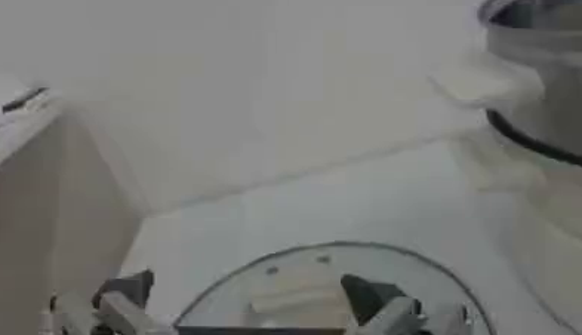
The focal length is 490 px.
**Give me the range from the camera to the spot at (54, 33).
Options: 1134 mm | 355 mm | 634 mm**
634 mm

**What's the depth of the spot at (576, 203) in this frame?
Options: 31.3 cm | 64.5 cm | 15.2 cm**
31.3 cm

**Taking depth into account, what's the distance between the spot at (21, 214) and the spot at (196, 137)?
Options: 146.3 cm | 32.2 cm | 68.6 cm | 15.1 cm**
32.2 cm

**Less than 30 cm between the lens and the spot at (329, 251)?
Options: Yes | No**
No

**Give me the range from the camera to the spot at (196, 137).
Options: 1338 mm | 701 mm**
701 mm

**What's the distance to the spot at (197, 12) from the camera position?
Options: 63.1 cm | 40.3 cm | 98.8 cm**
63.1 cm

